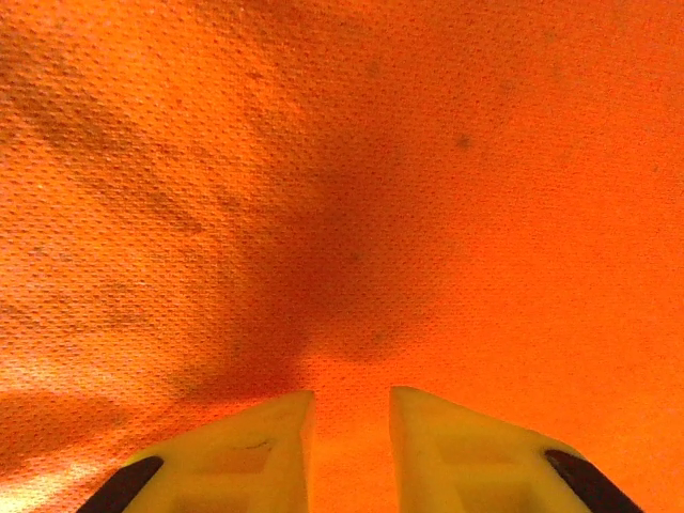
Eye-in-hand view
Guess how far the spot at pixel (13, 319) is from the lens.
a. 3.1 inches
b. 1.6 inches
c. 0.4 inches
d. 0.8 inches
a.
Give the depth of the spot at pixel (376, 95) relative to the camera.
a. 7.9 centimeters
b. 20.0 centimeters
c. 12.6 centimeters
a.
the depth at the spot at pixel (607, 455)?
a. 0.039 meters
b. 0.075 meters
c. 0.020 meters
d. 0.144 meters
d.
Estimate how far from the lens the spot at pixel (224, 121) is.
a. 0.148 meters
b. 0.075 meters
b.
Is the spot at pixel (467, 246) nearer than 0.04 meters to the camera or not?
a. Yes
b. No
b.
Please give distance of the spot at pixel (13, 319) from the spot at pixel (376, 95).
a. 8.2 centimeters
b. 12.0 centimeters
a.
